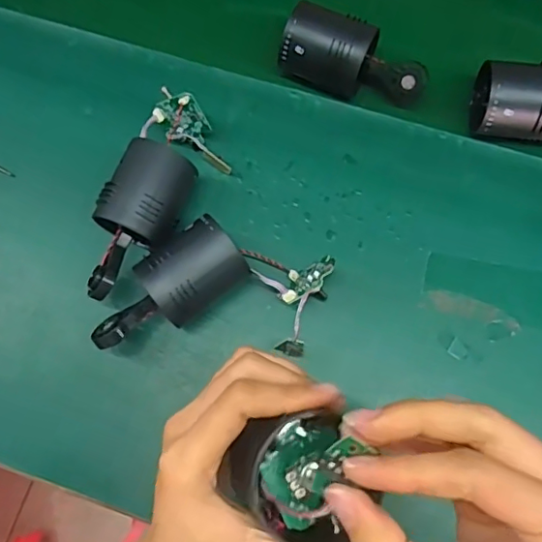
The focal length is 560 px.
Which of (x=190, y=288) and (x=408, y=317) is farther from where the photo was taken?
(x=408, y=317)

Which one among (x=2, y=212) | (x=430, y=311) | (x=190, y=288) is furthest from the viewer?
(x=2, y=212)

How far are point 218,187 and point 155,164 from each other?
0.193 feet

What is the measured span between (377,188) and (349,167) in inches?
1.10

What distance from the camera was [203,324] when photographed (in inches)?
16.39

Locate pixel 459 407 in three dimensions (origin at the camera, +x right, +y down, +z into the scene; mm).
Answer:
(66, 48, 197)

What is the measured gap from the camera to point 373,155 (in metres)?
0.45

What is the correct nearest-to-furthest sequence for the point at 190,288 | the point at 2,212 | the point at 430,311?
the point at 190,288 < the point at 430,311 < the point at 2,212

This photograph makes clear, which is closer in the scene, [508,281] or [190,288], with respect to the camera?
[190,288]

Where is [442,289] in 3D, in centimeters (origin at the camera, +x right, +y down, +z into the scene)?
(12.7, 1.4, 41.5)

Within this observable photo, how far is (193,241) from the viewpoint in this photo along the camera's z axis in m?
0.38

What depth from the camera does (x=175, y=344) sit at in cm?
41.2

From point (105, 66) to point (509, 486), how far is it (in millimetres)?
435

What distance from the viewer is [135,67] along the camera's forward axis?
1.542 feet

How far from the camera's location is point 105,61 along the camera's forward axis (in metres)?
0.47

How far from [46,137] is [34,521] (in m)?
0.93

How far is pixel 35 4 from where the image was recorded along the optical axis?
2.165 feet

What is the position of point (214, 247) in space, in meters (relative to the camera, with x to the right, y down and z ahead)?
(-0.038, -0.016, 0.376)

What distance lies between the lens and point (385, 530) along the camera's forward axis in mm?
187

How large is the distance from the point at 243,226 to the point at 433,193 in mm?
151

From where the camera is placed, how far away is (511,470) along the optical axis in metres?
0.18

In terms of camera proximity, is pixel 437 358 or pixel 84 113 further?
pixel 84 113

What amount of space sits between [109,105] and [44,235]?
120 millimetres
